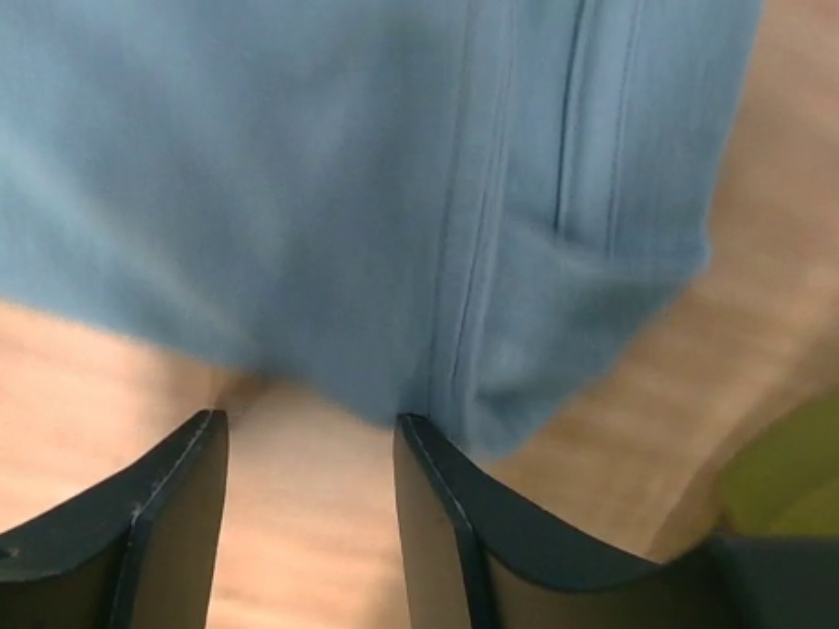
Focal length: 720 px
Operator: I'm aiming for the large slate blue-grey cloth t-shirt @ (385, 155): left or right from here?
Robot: right
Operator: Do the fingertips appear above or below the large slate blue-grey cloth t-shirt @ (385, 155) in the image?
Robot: below
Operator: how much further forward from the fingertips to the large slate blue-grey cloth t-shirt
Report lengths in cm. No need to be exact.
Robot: 3 centimeters
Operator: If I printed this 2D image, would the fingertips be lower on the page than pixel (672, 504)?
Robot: no
